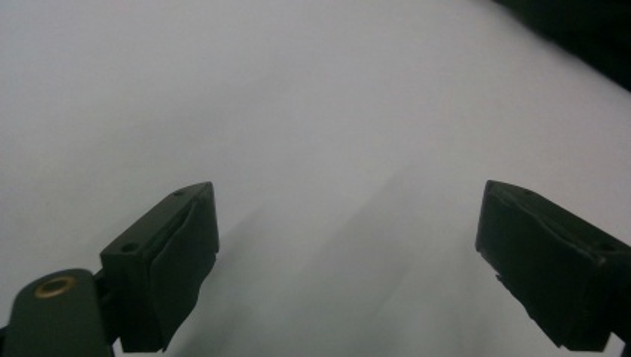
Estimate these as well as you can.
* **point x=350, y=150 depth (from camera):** 5.5 inches
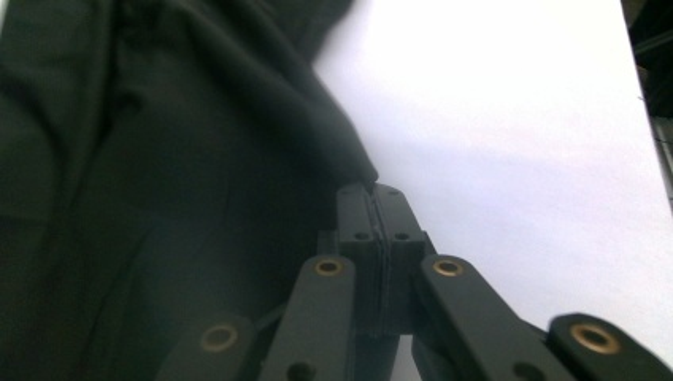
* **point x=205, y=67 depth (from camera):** 7.5 inches
